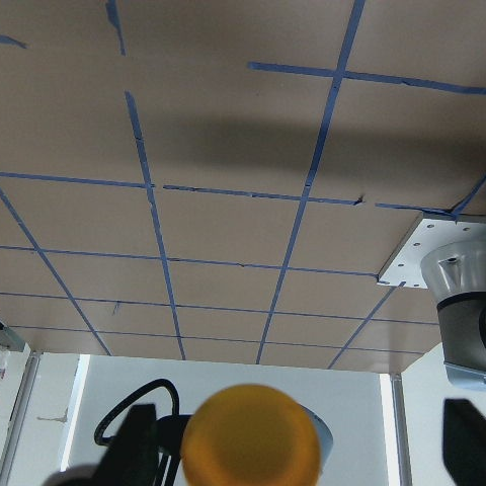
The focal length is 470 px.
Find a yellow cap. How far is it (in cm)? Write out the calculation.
Location: (250, 435)
Opposite edges: (183, 435), (316, 435)
Size in pixels = 316 - 183 = 133 px
Physical size ≈ 4.8 cm
Distance from the camera = focal length · physical size / size in pixels = 470 · 4.8 / 133 = 17.0 cm
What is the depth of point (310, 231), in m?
0.805
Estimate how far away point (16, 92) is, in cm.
55.5
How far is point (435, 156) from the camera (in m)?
0.629
